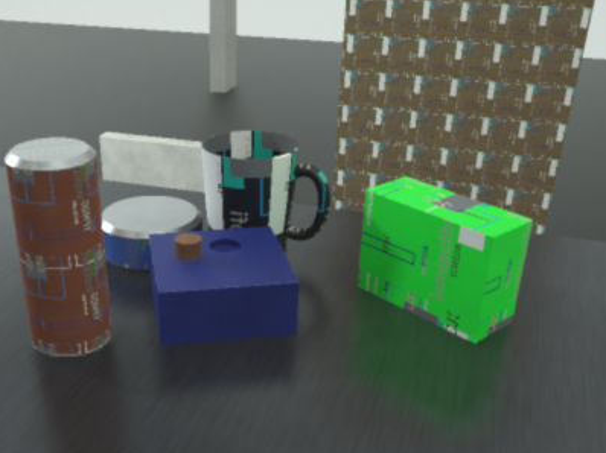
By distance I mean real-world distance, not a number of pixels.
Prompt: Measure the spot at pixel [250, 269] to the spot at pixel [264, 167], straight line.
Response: 4 inches.

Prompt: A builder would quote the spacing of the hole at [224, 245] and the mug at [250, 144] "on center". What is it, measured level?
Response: 3 inches.

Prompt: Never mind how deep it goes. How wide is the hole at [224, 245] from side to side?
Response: 1 inch.

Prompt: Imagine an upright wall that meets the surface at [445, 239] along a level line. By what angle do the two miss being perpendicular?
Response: 90°.

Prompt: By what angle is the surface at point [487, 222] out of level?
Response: 0°.

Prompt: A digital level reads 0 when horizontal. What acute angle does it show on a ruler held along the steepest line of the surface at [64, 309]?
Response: 90°.

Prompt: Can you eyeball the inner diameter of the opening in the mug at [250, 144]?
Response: 3 inches.

